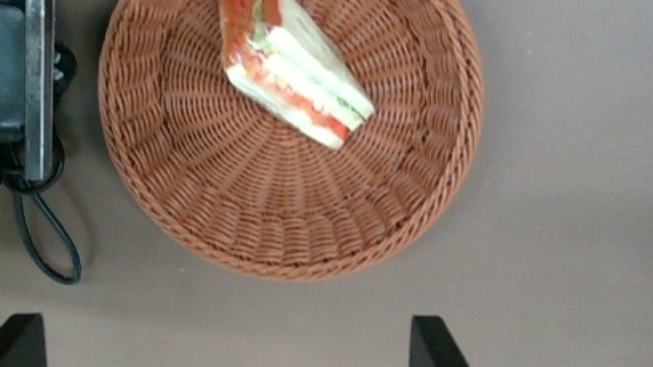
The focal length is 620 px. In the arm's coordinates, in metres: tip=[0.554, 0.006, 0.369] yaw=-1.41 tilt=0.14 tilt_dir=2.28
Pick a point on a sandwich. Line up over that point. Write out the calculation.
Sandwich: pixel (291, 63)
Going straight down, the gripper lands at: (305, 107)
Gap right in the image: about -0.007 m
Gap up in the image: about 0.034 m
Image right, in the arm's axes = (cos(yaw), sin(yaw)) = (cos(-1.41), sin(-1.41)) = (0.160, -0.987)
Image up, in the arm's axes = (-sin(yaw), cos(yaw)) = (0.987, 0.160)
Move = gap right * image right + gap up * image up = -0.007 * (0.160, -0.987) + 0.034 * (0.987, 0.160) = (0.032, 0.012) m
New position = tip + move = (0.554, 0.006) + (0.032, 0.012) = (0.586, 0.018) m
Distance to move = sqrt(0.032^2 + 0.012^2) = 0.034 m
Lined up before moving (within 0.02 m)? 0.034 >= 0.02, so no
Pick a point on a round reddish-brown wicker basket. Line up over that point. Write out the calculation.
Round reddish-brown wicker basket: pixel (181, 163)
Going straight down, the gripper lands at: (305, 107)
Gap right in the image: about -0.112 m
Gap up in the image: about -0.069 m
Image right, in the arm's axes = (cos(yaw), sin(yaw)) = (cos(-1.41), sin(-1.41)) = (0.160, -0.987)
Image up, in the arm's axes = (-sin(yaw), cos(yaw)) = (0.987, 0.160)
Move = gap right * image right + gap up * image up = -0.112 * (0.160, -0.987) + (-0.069) * (0.987, 0.160) = (-0.086, 0.100) m
New position = tip + move = (0.554, 0.006) + (-0.086, 0.100) = (0.468, 0.106) m
Distance to move = sqrt((-0.086)^2 + 0.100^2) = 0.132 m
Lined up before moving (within 0.02 m)? 0.132 >= 0.02, so no
